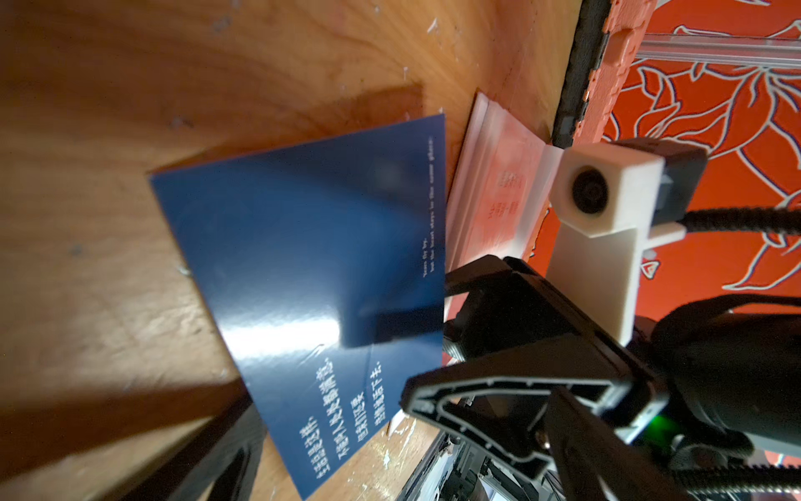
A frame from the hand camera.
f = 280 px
Prompt: My fingers vs the navy blue card: how far apart, left to right? Tell me briefly.
Response: Roughly 2.8 centimeters left for the navy blue card.

Prompt: In the approach direction, what's the distance between the fingertips and the navy blue card? Answer in a sentence.
Response: It's 1.3 centimeters.

